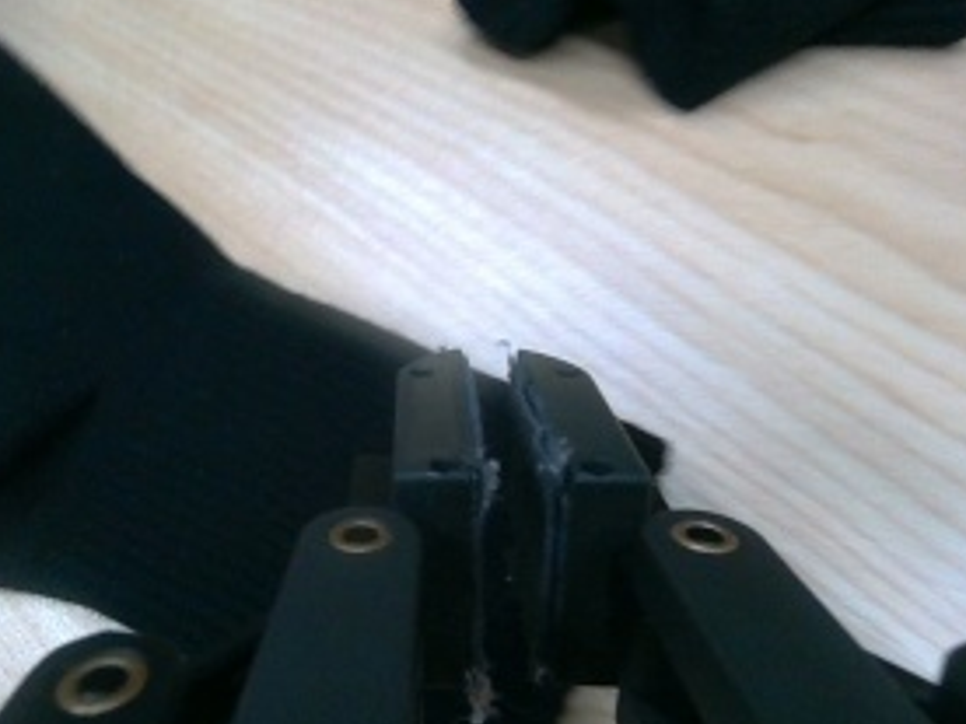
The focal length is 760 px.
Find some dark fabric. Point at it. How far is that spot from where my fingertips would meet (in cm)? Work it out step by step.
Where the fingertips would meet: pixel (472, 428), depth ≈ 11.2 cm
Dark fabric: pixel (719, 19), depth ≈ 16.0 cm
Forward = object depth - fingertip depth = 16.0 - 11.2 = 4.8 cm
Right of the fingertips ≈ 5.6 cm
Down from the fingertips ≈ -8.4 cm
Total distance = √(forward² + right² + down²) = √(4.8² + 5.6² + (-8.4)²) = 11.2 cm
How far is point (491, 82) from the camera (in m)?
0.188
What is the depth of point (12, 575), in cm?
13.7
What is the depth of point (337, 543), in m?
0.071
